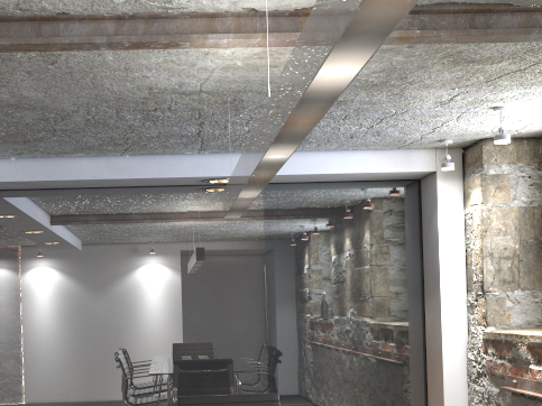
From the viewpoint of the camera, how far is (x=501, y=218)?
5688 millimetres

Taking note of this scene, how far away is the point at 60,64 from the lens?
3651 millimetres

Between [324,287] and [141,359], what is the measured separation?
1233 millimetres

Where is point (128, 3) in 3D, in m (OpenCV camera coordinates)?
(-0.42, -0.59, 2.99)

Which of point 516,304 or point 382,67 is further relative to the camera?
point 516,304

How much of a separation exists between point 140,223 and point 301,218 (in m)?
1.01

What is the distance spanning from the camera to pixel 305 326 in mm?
6229

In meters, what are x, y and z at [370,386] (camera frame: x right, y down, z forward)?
(0.63, 1.15, 6.23)

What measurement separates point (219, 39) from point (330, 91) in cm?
133

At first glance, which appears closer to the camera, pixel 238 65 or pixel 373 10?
pixel 373 10

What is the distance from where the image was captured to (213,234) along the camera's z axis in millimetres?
6256

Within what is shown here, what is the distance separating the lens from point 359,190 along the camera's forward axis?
635 centimetres

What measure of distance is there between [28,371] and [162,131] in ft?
6.36

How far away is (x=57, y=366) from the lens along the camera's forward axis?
6.07 metres

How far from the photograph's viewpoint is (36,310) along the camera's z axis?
6.09 metres

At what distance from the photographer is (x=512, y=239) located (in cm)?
569

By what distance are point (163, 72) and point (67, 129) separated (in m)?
1.26

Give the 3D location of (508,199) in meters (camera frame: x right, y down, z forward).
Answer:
(1.33, -0.02, 5.72)

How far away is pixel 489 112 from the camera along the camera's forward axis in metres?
4.97

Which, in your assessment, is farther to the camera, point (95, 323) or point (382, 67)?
point (95, 323)

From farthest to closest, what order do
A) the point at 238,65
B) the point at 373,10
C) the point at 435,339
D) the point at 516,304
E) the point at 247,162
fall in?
the point at 435,339
the point at 516,304
the point at 238,65
the point at 247,162
the point at 373,10

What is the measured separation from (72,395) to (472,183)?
2732 millimetres

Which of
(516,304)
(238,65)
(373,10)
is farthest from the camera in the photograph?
(516,304)
